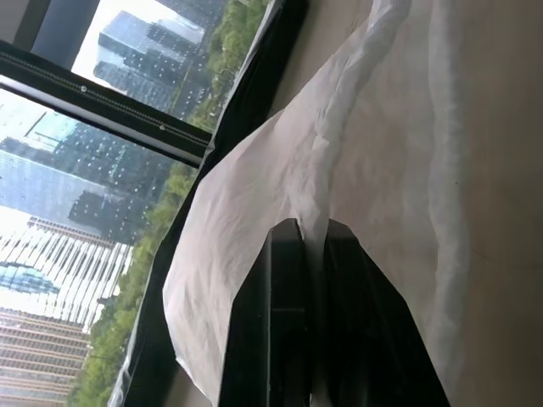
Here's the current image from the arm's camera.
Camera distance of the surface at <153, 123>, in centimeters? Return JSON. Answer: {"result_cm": 83.8}
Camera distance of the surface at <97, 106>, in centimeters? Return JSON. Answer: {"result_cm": 78.3}
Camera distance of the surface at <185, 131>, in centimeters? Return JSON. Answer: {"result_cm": 86.4}
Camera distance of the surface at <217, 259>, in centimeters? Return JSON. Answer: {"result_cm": 14.5}
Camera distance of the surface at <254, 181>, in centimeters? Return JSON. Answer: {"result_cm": 15.8}
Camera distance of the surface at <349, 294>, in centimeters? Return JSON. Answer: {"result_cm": 6.3}
